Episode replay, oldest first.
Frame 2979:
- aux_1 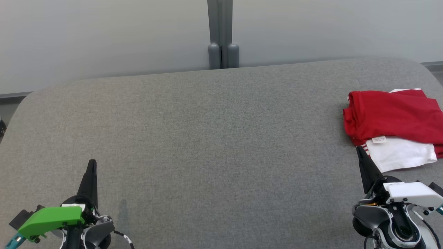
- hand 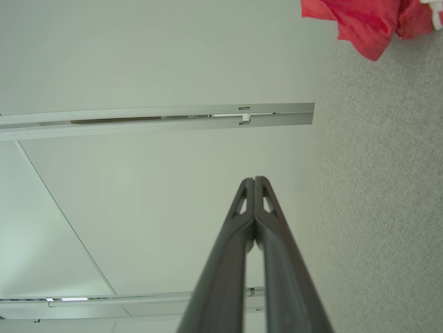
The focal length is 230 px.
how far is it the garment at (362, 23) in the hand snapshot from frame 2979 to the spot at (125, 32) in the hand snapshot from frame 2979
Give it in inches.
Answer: Estimated: 25.9 inches.
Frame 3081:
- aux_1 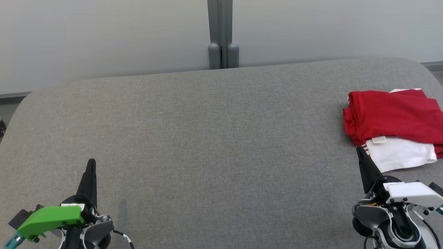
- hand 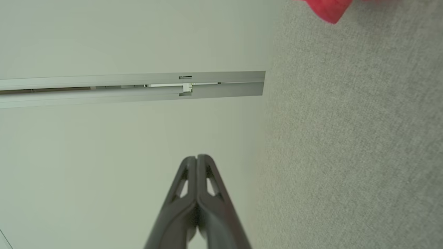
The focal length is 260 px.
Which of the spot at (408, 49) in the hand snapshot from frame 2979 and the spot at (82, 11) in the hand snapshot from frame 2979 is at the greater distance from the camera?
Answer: Looks like the spot at (82, 11) in the hand snapshot from frame 2979.
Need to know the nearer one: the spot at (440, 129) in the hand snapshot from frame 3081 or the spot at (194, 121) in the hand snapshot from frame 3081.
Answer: Should be the spot at (440, 129) in the hand snapshot from frame 3081.
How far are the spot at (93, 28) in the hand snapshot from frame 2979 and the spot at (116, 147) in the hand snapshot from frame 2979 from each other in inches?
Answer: Around 14.3 inches.
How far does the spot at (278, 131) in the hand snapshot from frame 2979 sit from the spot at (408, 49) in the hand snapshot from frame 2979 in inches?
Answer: About 23.9 inches, straight-line.
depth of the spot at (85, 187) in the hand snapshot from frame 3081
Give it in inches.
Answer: Close to 33.8 inches.
